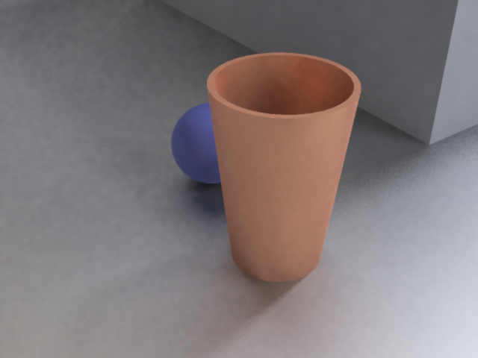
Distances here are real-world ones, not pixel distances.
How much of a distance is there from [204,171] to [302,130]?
0.114 meters

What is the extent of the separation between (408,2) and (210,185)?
6.64 inches

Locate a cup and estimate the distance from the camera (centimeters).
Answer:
[280, 156], 24.8 centimeters

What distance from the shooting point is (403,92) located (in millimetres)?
410

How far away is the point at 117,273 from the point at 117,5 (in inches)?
16.41

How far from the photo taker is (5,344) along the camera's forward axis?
0.870ft

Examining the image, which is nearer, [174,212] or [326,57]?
[174,212]

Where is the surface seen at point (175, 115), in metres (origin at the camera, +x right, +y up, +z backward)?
(-0.045, 0.045, -0.439)

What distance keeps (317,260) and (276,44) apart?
0.257m

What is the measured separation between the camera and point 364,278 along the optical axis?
11.79 inches

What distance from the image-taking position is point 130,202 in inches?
13.85

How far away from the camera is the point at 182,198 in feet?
1.164

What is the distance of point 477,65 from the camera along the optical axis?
39.5cm

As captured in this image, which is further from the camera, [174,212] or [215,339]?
[174,212]

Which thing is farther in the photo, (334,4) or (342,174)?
(334,4)

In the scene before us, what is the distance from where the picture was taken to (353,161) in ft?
1.275

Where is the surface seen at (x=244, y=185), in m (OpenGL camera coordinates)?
(0.002, -0.003, -0.265)

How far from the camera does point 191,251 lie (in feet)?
1.037
